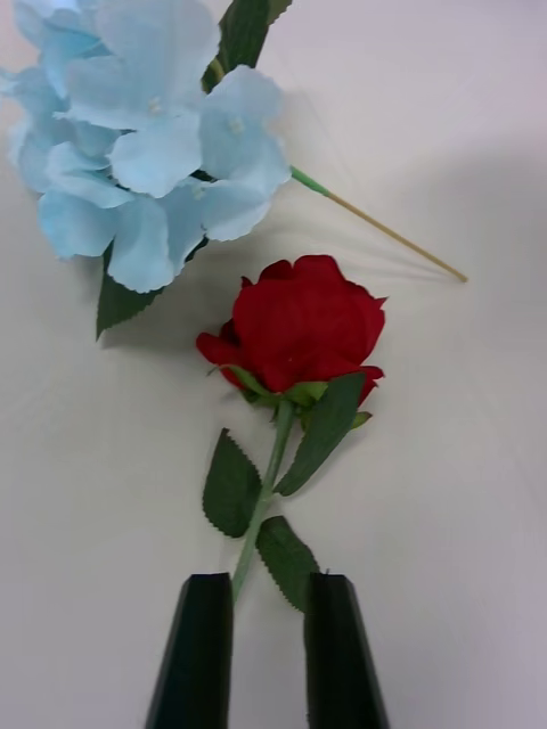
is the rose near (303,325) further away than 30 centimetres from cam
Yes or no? no
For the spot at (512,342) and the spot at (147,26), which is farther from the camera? the spot at (512,342)
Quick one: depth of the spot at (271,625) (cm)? 22.2 centimetres
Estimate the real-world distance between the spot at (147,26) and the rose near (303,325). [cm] 11.6 centimetres
